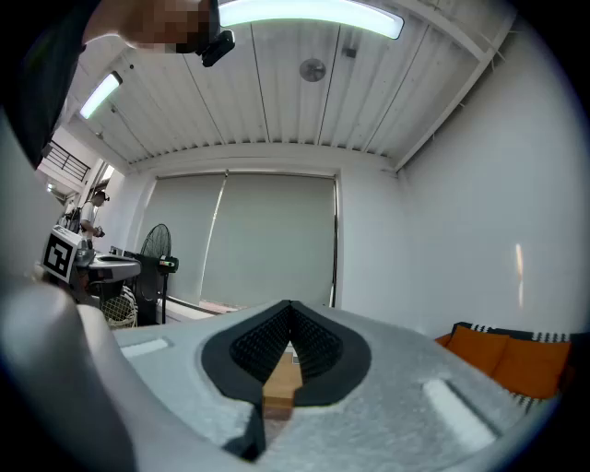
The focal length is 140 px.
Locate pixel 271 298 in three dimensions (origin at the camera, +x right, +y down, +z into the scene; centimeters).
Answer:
(-26.9, 72.1, 152.7)

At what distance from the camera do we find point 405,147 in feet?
4.700

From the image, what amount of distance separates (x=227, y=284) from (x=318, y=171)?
190.6cm

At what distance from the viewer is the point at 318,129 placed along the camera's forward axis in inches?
59.59

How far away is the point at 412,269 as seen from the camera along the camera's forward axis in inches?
56.56

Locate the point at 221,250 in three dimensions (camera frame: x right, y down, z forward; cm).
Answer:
(-91.4, 17.4, 162.0)

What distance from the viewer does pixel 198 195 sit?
1770mm

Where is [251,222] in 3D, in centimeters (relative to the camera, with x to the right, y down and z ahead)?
(-55.0, -17.5, 170.9)

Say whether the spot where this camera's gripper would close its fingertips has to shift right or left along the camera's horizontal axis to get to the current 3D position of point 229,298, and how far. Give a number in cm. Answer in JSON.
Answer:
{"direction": "left", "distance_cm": 78.2}

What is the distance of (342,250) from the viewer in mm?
1522

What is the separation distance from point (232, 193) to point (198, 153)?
97.8 cm

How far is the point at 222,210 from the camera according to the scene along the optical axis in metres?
1.732

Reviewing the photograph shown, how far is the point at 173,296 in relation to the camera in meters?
1.464

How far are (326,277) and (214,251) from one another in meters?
1.436

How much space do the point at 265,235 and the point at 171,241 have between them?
142.9 centimetres

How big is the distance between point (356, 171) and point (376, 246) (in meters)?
1.047

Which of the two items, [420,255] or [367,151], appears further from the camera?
[367,151]

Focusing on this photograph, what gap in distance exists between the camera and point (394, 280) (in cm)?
141.7

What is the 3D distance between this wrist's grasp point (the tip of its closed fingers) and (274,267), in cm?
154.7

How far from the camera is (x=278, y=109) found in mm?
1272

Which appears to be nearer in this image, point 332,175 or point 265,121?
point 265,121

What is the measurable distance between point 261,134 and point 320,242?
65.82 inches

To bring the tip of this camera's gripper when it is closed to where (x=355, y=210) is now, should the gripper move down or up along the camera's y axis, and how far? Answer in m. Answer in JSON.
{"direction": "up", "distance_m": 0.366}

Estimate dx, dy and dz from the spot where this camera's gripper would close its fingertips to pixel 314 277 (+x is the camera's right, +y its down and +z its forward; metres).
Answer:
(0.247, 0.430, 1.495)
